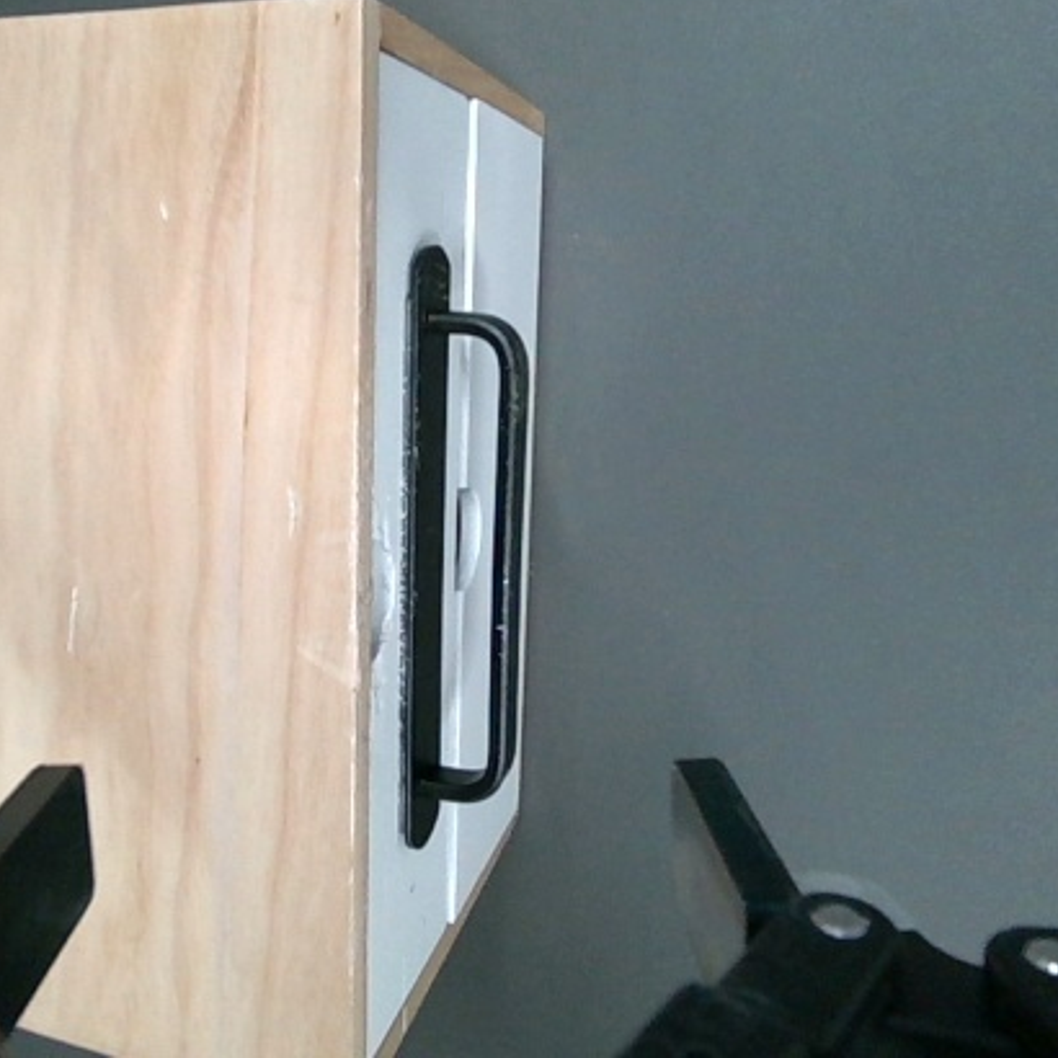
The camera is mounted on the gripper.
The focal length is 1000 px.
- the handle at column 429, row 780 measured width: 3.9 centimeters
